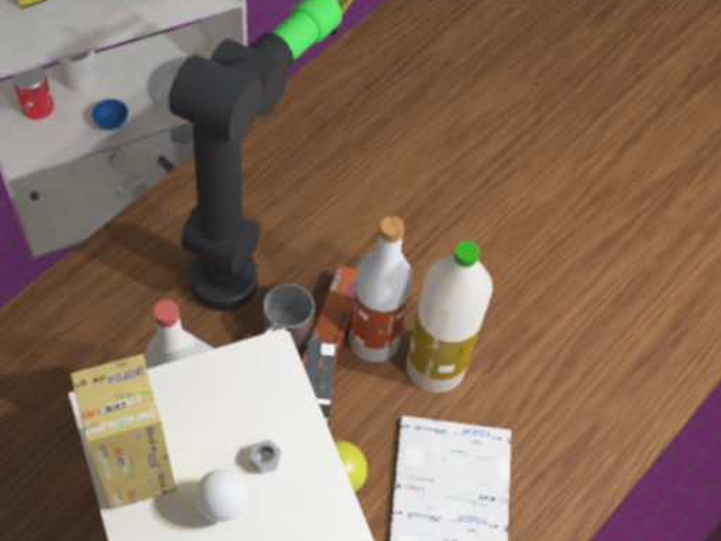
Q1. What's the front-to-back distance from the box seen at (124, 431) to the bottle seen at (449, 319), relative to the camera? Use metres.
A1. Approx. 0.41m.

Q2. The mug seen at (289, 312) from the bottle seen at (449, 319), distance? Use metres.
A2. Approx. 0.32m.

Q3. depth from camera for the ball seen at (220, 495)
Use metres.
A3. Approx. 1.10m.

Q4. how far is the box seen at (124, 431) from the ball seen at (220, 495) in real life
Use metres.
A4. Approx. 0.16m.

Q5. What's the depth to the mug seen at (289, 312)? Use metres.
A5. Approx. 1.63m.

